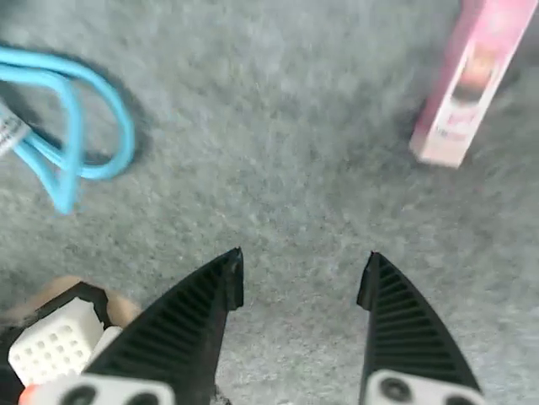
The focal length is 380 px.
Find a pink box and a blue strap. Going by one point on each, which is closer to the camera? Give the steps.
Pink box: pixel (489, 31), depth ≈ 12.5 cm
Blue strap: pixel (21, 67), depth ≈ 15.0 cm
Compare the depths: 12.5 < 15.0
Closer to the camera: pink box
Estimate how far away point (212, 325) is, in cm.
9.8
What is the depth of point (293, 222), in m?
0.174
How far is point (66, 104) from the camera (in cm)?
15.2
